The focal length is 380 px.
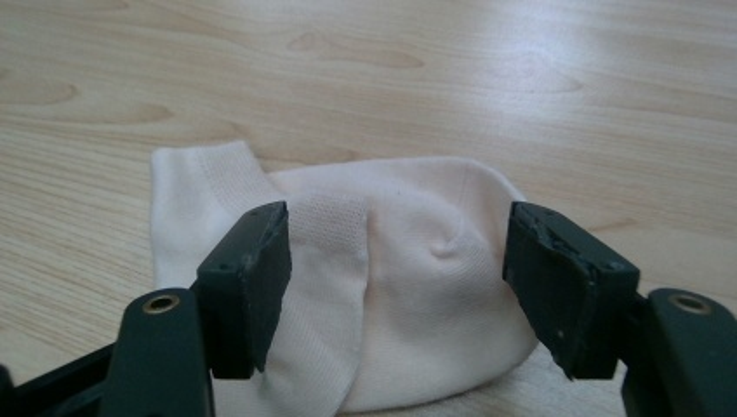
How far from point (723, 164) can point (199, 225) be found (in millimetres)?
183

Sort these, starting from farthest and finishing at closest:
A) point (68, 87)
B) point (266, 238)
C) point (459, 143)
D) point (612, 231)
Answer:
point (68, 87) > point (459, 143) > point (612, 231) > point (266, 238)

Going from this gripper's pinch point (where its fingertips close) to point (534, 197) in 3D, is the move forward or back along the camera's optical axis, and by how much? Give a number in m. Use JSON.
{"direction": "forward", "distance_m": 0.022}

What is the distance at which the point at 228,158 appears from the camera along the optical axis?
12.9 cm

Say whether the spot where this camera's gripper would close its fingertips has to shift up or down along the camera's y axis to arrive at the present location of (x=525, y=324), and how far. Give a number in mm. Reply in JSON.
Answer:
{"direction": "down", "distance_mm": 22}

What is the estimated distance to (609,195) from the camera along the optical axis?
133mm

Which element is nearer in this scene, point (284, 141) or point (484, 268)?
point (484, 268)

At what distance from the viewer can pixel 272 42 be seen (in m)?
0.183

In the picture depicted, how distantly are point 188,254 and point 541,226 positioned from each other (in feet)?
0.300

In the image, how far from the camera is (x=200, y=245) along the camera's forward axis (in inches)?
4.16

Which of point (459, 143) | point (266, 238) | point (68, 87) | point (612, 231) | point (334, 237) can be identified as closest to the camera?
point (266, 238)

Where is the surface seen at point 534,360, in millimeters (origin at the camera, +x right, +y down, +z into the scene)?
(43, 39, 97)

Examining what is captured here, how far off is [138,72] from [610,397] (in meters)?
0.223

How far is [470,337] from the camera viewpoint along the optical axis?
0.298ft

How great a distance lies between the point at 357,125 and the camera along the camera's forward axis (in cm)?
15.4

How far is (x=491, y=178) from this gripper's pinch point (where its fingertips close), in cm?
3.3

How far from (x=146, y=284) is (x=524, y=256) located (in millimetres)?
115

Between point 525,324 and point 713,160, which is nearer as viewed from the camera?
point 525,324

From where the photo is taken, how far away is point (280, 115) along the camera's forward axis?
0.159 meters

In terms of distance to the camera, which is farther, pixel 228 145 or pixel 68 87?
pixel 68 87

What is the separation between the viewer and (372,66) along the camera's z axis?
0.171m

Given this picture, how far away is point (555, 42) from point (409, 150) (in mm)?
94

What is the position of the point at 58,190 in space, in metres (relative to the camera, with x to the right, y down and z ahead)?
(-0.120, -0.007, 0.145)

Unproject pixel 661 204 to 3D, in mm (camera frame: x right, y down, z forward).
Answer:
(102, -1, 130)

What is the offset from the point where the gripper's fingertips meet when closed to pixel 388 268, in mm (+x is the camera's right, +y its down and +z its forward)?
(-3, 9, -15)

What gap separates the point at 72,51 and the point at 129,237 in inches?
4.79

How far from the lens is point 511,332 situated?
9.1 centimetres
